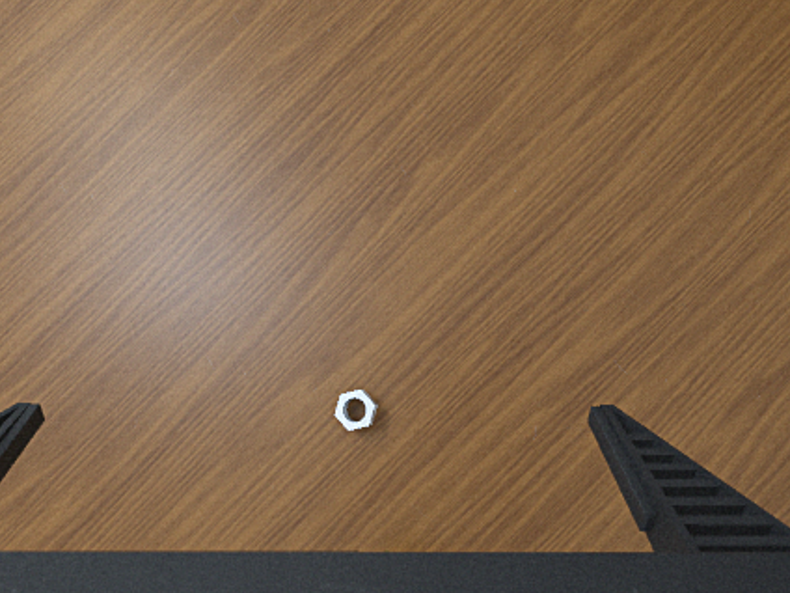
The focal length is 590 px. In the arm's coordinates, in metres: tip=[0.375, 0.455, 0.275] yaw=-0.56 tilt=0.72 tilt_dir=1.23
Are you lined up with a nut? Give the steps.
Nut: at (343, 405)
Going straight down, the gripper lands at: (419, 406)
Gap right in the picture ≈ -0.039 m
Gap up in the picture ≈ 0.000 m
Picture right, in the arm's axes = (cos(yaw), sin(yaw)) = (cos(-0.56), sin(-0.56)) = (0.847, -0.531)
Picture up, in the arm's axes = (-sin(yaw), cos(yaw)) = (0.531, 0.847)
Move = gap right · picture right + gap up · picture up = -0.039 · (0.847, -0.531) + 0.000 · (0.531, 0.847) = (-0.033, 0.021) m
Goal = tip + move = (0.375, 0.455) + (-0.033, 0.021) = (0.342, 0.476) m
Length of the move = √((-0.033)² + 0.021²) = 0.039 m
Lined up (within 0.02 m)? 0.039 ≥ 0.02, so no
